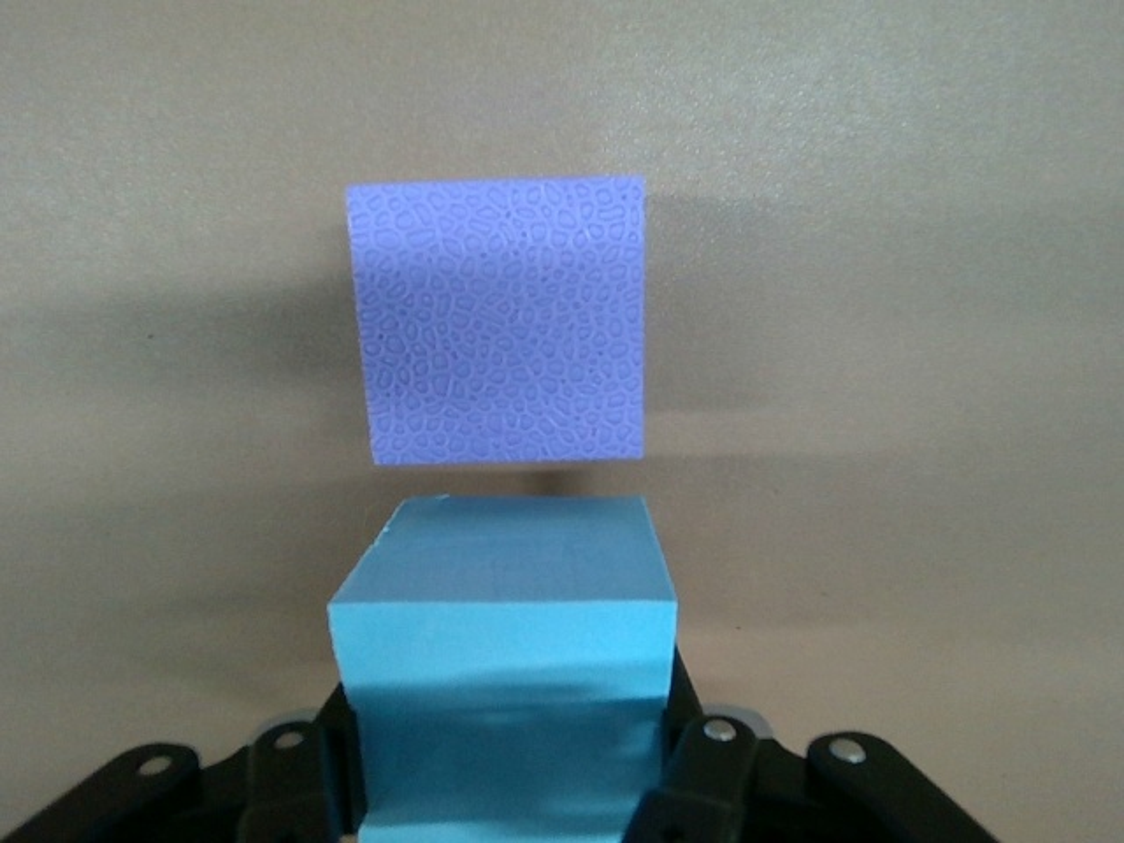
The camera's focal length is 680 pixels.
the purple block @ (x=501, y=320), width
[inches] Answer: 2.3 inches
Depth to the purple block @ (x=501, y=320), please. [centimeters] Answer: 13.6 centimeters from the camera.
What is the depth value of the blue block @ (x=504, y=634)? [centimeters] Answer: Roughly 11.7 centimeters from the viewpoint.
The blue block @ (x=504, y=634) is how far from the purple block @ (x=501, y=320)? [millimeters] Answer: 60 millimeters or so.
